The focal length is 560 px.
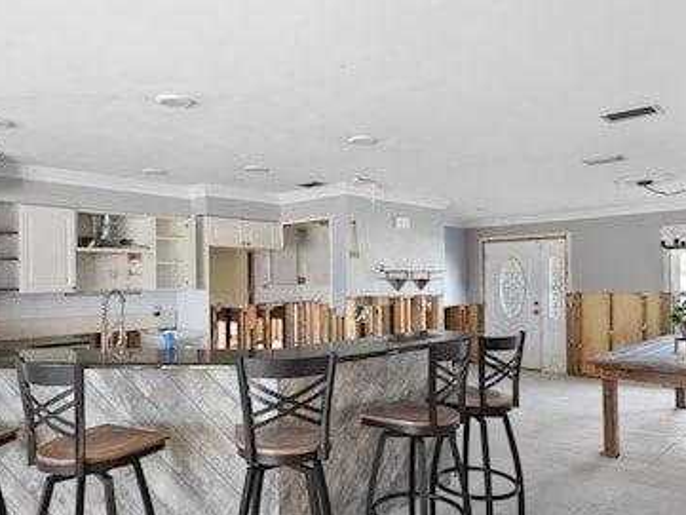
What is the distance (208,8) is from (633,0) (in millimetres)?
1630

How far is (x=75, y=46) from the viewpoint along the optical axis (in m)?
2.52

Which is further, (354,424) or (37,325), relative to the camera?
(37,325)

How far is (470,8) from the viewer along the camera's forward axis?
2.26m

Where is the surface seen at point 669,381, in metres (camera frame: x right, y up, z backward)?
(2.47, -0.94, -4.30)

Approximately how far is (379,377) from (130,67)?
6.69 feet

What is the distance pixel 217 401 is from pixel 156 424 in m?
0.31

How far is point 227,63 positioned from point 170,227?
3.53 m

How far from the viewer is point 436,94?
3226mm

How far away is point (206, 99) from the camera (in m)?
3.25

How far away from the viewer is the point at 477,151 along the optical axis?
459cm

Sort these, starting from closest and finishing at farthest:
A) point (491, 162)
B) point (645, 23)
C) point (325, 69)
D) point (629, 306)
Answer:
point (645, 23)
point (325, 69)
point (491, 162)
point (629, 306)

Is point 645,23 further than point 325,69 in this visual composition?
No

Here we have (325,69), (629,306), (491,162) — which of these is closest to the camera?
(325,69)

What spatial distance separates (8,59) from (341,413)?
7.68 ft

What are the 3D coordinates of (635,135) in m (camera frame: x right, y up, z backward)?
(2.08, 0.86, -4.13)

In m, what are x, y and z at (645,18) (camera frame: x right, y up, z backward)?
(1.22, 0.96, -2.36)

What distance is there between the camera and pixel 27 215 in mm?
4900

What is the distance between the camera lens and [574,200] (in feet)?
23.8

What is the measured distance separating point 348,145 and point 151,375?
2446 mm

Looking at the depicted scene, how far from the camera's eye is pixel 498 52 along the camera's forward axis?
2.67m

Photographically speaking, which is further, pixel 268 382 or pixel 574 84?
pixel 574 84

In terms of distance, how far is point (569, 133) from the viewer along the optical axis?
4084 millimetres
